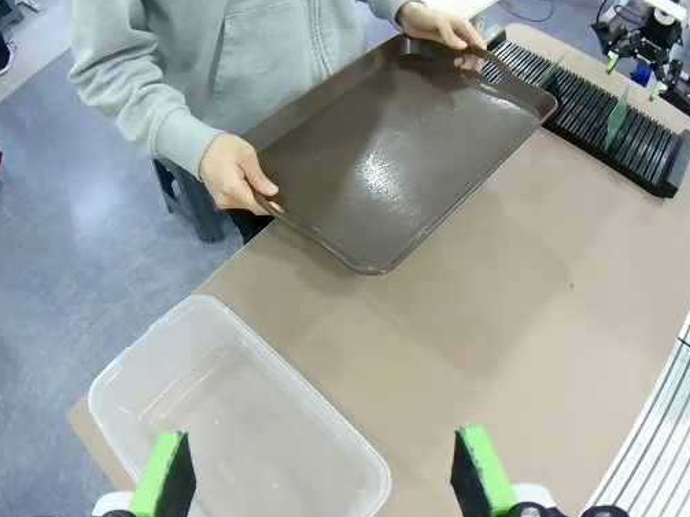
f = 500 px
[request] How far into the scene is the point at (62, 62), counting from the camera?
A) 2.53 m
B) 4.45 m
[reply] A)
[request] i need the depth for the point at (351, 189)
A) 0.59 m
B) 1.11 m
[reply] A)
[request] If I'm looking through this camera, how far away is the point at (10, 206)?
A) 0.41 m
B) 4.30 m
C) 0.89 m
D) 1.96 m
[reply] D)
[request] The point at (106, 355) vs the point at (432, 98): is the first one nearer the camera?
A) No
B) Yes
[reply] A)
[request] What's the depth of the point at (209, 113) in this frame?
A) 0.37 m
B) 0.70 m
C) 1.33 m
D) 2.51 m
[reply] B)
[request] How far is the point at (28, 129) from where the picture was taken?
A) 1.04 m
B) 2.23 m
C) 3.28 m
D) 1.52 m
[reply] B)
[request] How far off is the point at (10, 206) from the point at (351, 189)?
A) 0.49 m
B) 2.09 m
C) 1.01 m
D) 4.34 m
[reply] B)
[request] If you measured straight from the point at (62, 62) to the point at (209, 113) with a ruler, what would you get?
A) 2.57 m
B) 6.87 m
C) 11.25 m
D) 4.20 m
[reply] A)
